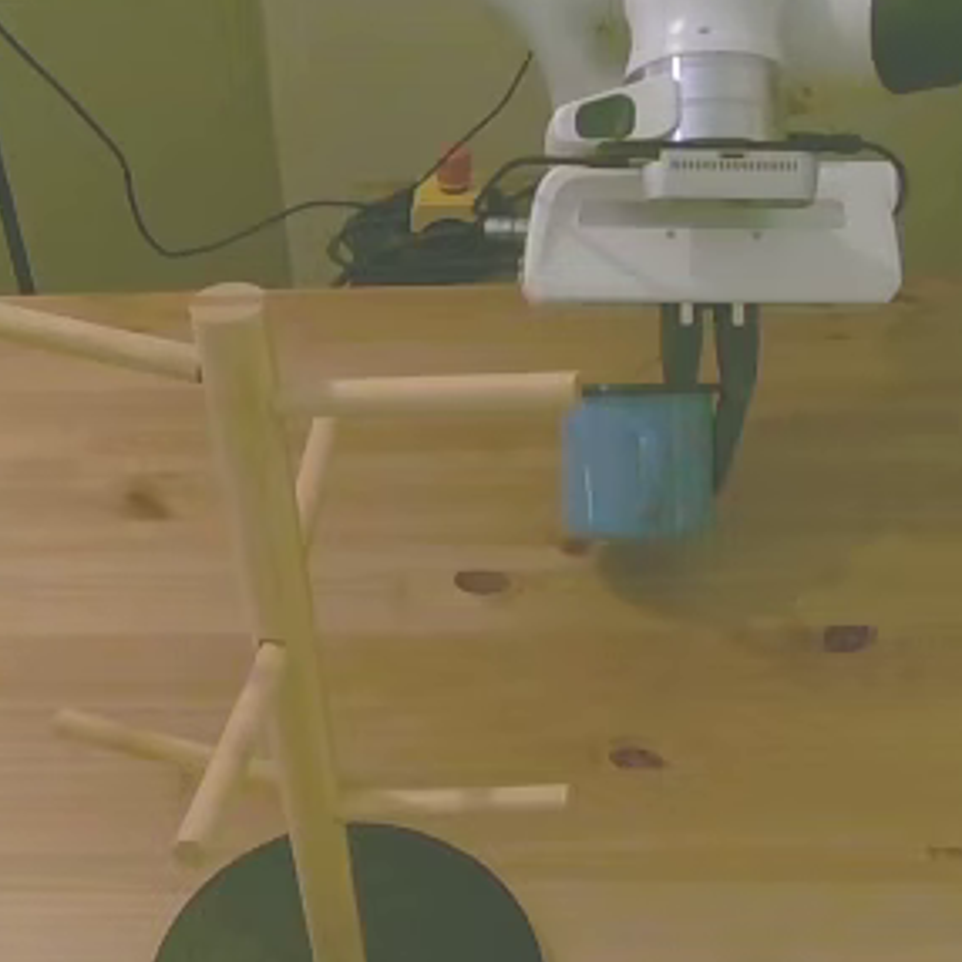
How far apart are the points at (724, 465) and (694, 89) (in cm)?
19.4
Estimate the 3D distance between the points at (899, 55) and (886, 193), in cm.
11.5
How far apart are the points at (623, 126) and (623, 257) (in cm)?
6.7
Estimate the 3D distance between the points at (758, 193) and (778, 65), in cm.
6.6
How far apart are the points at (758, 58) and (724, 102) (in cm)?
3.1
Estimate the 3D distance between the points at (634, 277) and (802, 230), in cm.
9.1
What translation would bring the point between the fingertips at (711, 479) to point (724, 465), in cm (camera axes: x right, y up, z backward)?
0.5, 0.8, 1.0
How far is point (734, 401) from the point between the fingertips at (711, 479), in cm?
4.3
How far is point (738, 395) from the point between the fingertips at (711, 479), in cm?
4.6
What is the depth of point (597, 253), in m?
0.69
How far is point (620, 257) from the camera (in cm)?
69.0
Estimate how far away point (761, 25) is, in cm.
68.6
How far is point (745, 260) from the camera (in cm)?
68.8
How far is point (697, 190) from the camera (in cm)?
69.4
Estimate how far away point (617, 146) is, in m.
0.68
